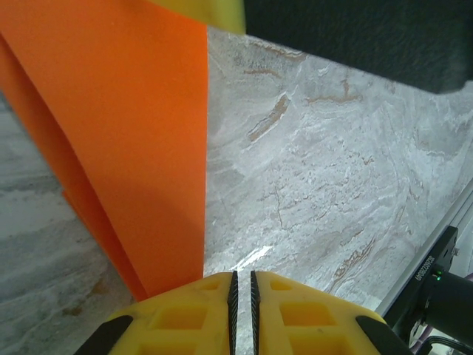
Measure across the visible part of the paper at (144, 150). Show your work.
Real size ≈ 4.3 cm
Endpoints: (40, 150), (206, 150)
Size in the image = 206 - 40 = 166 px
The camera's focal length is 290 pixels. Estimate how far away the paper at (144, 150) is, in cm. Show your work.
Depth = focal length * real size / size in the image = 290 * 4.3 / 166 = 7.5 cm
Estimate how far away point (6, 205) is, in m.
0.061
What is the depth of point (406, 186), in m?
0.225
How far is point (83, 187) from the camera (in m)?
0.069
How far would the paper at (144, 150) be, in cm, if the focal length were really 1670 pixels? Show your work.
Depth = focal length * real size / size in the image = 1670 * 4.3 / 166 = 43.3 cm
